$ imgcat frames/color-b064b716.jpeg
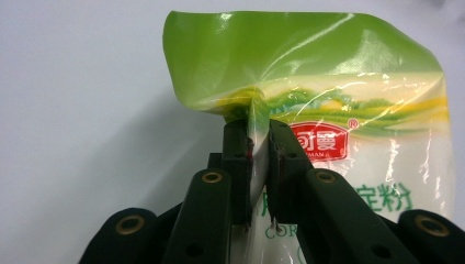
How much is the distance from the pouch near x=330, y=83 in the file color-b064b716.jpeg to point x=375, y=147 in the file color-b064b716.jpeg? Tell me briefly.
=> I'd say 3.0 cm.
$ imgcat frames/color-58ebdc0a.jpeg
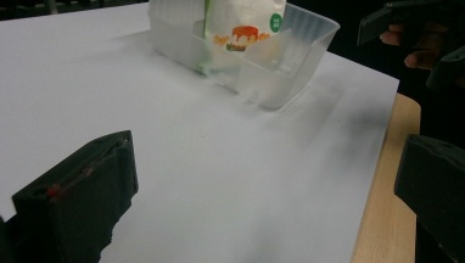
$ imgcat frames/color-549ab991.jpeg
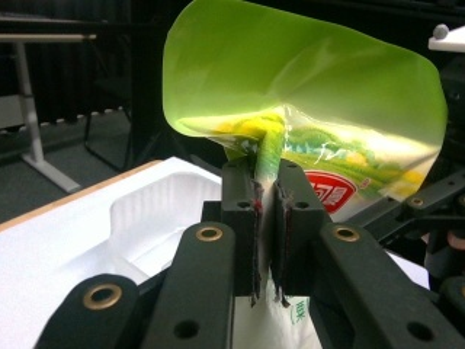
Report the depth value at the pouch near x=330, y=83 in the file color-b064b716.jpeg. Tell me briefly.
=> Looks like 9.6 cm.
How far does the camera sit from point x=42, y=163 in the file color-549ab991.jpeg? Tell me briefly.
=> Roughly 167.3 cm.
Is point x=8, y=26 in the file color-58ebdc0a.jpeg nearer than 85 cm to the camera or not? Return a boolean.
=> true
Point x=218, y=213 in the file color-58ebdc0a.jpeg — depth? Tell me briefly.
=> It's about 19.9 cm away.
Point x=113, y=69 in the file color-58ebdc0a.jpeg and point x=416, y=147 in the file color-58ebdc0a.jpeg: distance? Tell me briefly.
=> Approximately 32.8 cm.
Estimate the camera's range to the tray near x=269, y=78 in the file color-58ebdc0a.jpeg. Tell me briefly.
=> Maybe 29.2 cm.
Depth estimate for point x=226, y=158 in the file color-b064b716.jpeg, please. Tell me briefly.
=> Depth: 7.7 cm.
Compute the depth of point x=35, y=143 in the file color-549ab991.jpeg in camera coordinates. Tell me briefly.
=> It's roughly 163.2 cm from the lens.
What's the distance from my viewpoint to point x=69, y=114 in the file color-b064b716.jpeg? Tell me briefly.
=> 15.9 cm.
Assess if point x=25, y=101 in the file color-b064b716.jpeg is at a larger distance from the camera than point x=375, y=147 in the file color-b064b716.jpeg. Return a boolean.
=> true
